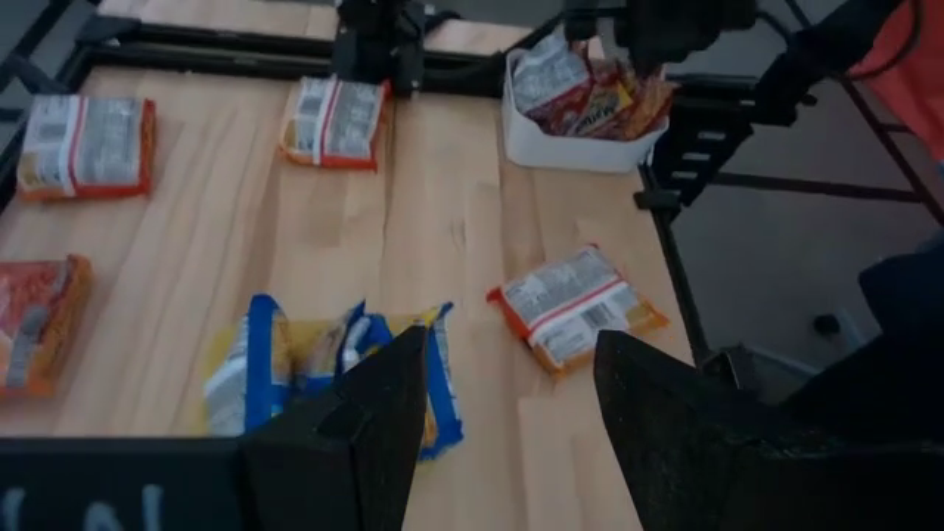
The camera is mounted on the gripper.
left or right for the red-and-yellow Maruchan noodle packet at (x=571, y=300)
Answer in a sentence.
To center on the red-and-yellow Maruchan noodle packet at (x=571, y=300), the arm must translate right.

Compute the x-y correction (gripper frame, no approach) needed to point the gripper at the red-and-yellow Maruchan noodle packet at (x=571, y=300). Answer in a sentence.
The in-plane displacement from the gripper axis to the red-and-yellow Maruchan noodle packet at (x=571, y=300) amounts to 0.086 m right and 0.138 m down.

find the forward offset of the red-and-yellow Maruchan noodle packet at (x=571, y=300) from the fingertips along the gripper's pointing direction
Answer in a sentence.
The axial distance from the jaws to the red-and-yellow Maruchan noodle packet at (x=571, y=300) is 0.348 m.

